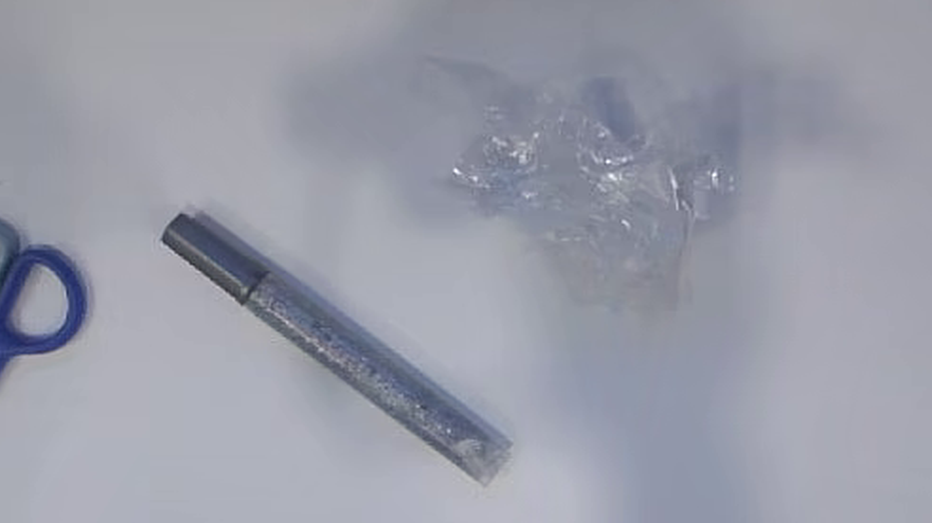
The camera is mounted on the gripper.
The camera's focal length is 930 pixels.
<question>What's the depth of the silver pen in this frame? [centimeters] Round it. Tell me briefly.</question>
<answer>The depth of the silver pen is 30cm.</answer>
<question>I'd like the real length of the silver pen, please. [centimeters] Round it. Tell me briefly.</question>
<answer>The actual length of the silver pen is close to 13cm.</answer>
